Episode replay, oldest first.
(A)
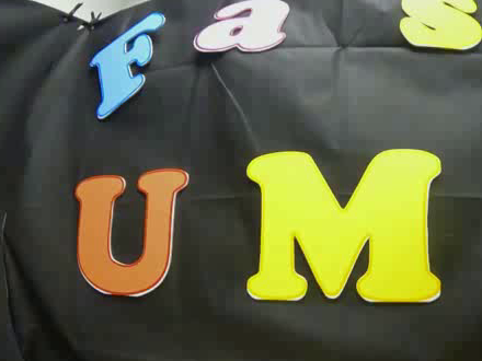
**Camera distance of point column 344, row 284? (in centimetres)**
about 52.1 centimetres

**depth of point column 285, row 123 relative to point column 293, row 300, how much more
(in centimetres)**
about 9.2 centimetres

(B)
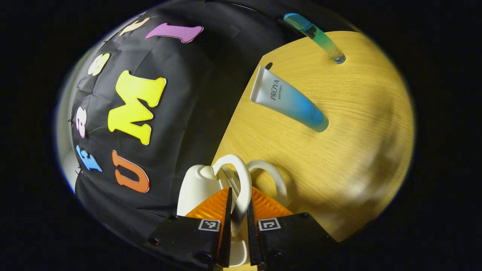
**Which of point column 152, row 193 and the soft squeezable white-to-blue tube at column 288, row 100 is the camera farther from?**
point column 152, row 193

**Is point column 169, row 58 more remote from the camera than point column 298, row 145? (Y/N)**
Y

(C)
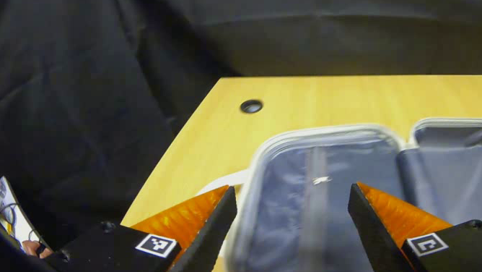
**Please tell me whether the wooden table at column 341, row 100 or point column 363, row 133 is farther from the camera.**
the wooden table at column 341, row 100

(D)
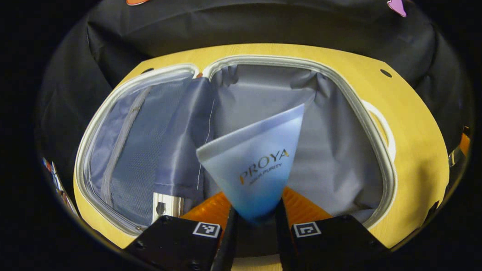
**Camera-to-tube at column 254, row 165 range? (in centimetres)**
about 7.5 centimetres

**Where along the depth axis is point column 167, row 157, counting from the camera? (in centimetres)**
about 11.3 centimetres

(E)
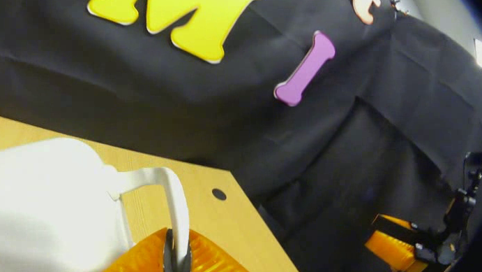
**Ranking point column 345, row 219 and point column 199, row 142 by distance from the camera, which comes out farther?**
point column 345, row 219

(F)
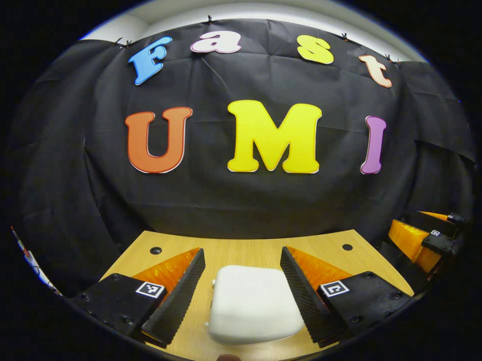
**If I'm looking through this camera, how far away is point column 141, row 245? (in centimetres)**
about 50.0 centimetres

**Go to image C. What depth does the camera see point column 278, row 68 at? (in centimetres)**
about 52.0 centimetres

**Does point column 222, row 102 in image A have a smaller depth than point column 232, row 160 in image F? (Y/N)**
N

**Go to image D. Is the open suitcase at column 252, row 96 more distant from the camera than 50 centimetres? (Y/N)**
N

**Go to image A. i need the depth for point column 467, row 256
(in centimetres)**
about 46.5 centimetres

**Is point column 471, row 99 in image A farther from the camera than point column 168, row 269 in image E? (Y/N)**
Y

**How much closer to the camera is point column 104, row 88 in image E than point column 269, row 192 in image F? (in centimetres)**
16.0 centimetres

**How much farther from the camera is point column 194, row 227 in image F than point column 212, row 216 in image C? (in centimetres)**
48.2 centimetres

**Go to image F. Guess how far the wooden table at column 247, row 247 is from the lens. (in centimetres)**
about 55.9 centimetres

